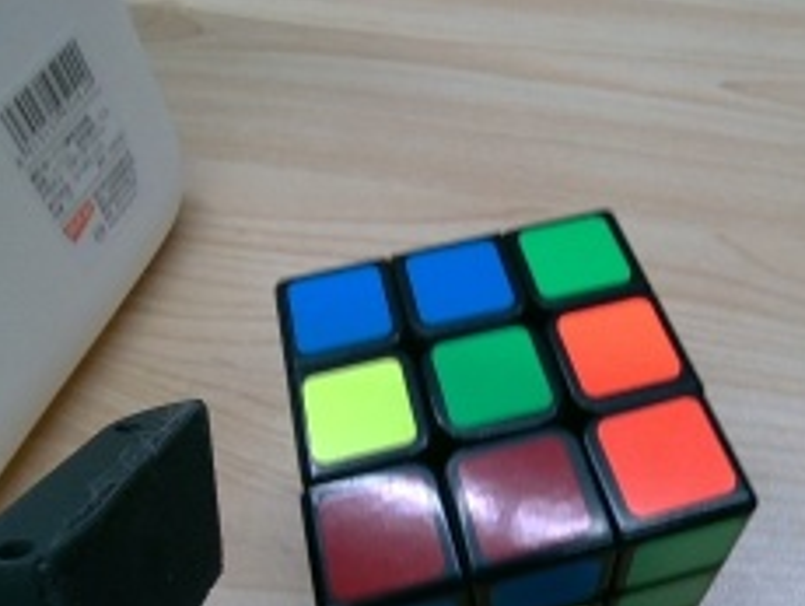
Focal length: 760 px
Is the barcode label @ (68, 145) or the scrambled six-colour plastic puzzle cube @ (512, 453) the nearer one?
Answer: scrambled six-colour plastic puzzle cube
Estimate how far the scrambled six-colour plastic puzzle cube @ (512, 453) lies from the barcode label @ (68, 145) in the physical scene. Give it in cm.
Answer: 11.5
